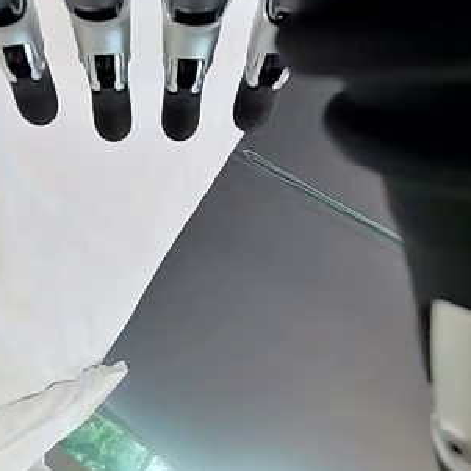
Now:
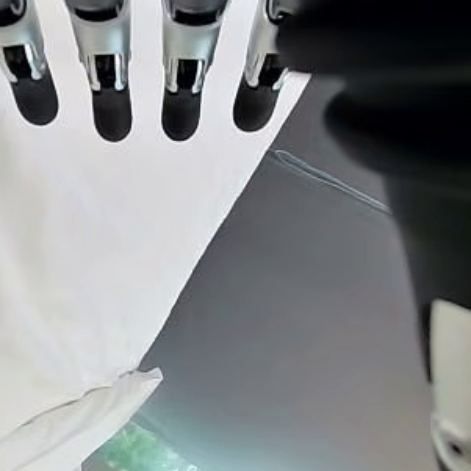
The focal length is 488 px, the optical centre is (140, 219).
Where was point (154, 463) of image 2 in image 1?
[121, 456]
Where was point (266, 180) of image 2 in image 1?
[234, 179]
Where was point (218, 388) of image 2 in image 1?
[183, 382]
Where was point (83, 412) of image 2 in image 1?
[46, 405]
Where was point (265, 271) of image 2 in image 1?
[231, 268]
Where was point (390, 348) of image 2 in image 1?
[348, 343]
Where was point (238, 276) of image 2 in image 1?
[205, 272]
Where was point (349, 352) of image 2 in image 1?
[310, 347]
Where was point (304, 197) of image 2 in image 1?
[270, 197]
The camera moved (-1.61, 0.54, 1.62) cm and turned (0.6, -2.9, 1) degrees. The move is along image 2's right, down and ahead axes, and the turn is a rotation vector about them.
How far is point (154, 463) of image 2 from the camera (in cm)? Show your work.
Match in image 1: (121, 456)
Lens distortion: small
With the camera's turn undone = (121, 456) rotated by (-0.6, 2.9, -1) degrees = (150, 462)
Shift in x = 150 - 154 = -4 px, too small to triangulate
Estimated depth ≈ 138.2 cm
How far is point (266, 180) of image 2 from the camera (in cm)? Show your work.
Match in image 1: (234, 179)
Lens distortion: small
With the camera's turn undone = (234, 179) rotated by (-0.6, 2.9, -1) degrees = (259, 182)
Shift in x = 259 - 266 = -7 px, too small to triangulate
Estimated depth ≈ 134.7 cm
